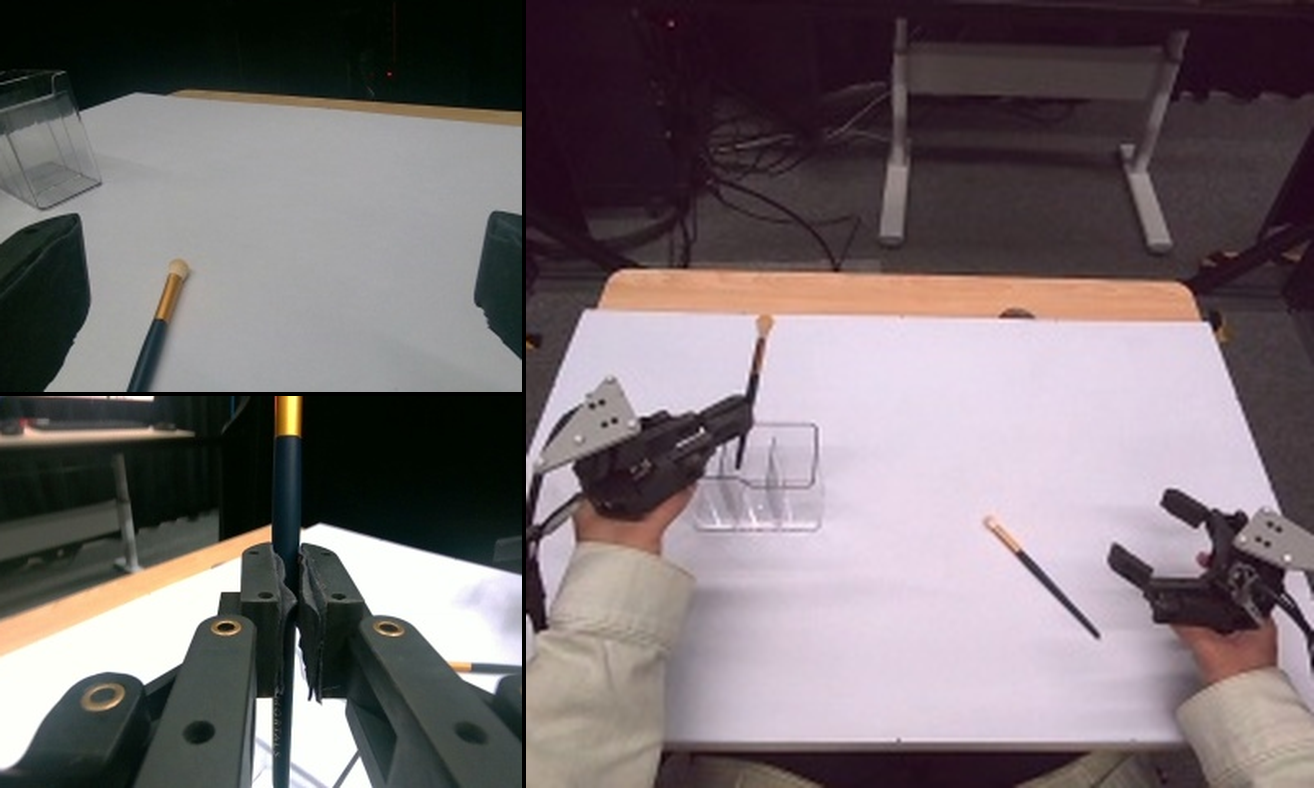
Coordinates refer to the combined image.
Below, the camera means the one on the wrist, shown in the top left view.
Is it the case that the surface at (144, 6) lies farther from the camera than the surface at (206, 287)? Write 1 for yes and 0 for no.

1

Is it the case that the surface at (147, 108) lies farther from the camera than the surface at (277, 87)? Write 1 for yes and 0 for no.

0

Is it the case that the surface at (104, 148) lies farther from the camera than the surface at (55, 345)? Write 1 for yes and 0 for no.

1

Check whether the distance from the camera to the surface at (300, 341) is below 110 millimeters. Write 1 for yes and 0 for no.

0

What is the direct line distance between the surface at (144, 6) and the surface at (300, 341)? Answer in a sentence.

The surface at (144, 6) and the surface at (300, 341) are 1472 millimeters apart.

